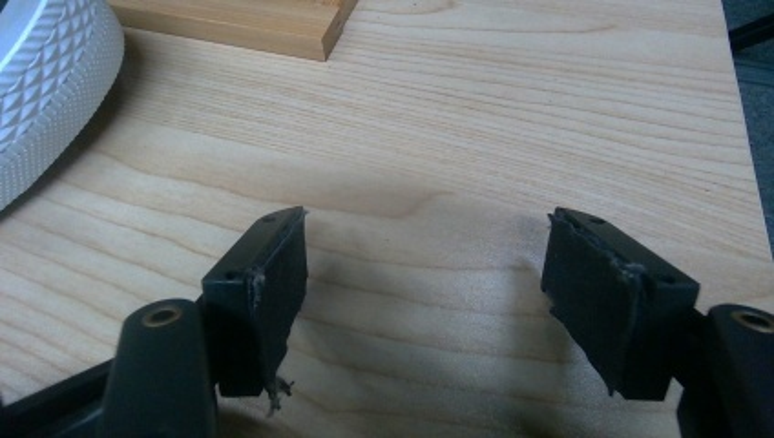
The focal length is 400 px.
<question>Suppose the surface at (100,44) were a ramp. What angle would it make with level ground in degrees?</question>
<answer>90</answer>
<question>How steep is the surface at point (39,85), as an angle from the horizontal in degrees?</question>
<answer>81</answer>
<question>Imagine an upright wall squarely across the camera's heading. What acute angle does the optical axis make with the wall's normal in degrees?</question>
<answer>60</answer>
